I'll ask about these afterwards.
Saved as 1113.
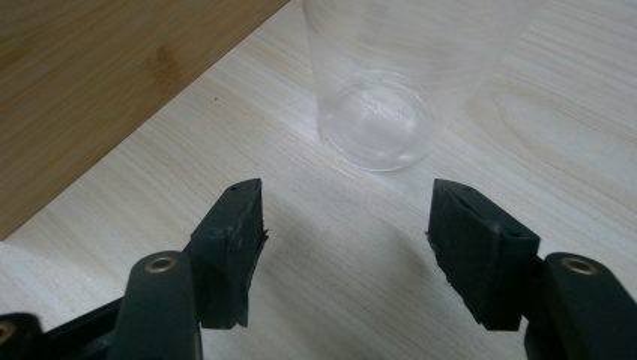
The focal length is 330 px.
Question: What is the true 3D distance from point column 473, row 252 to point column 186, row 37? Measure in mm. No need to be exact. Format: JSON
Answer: {"result_mm": 129}

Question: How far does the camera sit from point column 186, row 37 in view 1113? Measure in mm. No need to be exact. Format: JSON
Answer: {"result_mm": 132}

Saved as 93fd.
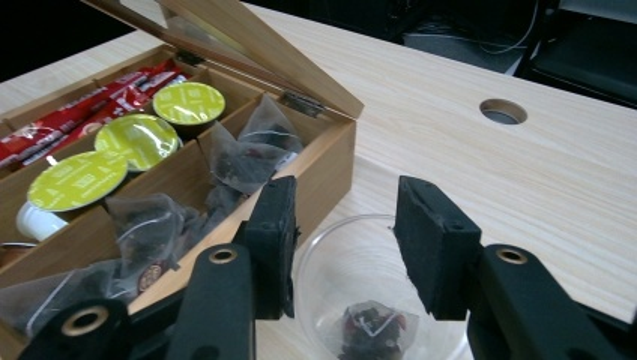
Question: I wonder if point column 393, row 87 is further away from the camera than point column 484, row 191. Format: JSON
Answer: {"result": true}

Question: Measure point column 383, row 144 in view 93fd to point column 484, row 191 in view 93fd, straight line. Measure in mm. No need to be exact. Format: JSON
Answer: {"result_mm": 102}

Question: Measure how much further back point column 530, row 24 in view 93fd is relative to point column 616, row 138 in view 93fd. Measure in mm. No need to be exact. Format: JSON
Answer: {"result_mm": 1372}

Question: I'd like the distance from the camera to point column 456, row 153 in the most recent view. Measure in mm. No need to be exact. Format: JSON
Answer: {"result_mm": 320}

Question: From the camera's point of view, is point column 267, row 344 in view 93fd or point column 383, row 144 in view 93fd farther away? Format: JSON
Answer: {"result": "point column 383, row 144 in view 93fd"}

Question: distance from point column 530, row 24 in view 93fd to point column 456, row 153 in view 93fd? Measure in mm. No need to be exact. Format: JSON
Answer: {"result_mm": 1874}

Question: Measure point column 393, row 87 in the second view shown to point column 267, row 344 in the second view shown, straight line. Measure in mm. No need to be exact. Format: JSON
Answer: {"result_mm": 319}

